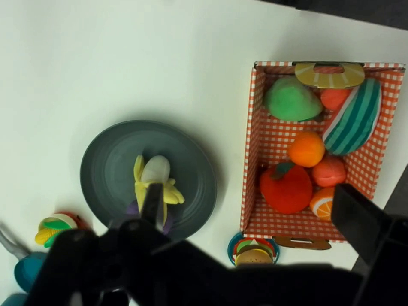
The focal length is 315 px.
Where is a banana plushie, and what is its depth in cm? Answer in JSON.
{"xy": [157, 169], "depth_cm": 54.3}
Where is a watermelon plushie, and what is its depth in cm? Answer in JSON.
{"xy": [355, 120], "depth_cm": 41.0}
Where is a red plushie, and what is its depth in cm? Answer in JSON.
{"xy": [286, 188], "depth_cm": 48.5}
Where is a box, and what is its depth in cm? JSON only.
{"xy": [251, 143], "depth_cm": 45.4}
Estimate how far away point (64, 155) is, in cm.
61.4
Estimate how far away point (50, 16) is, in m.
0.515
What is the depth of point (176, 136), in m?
0.550
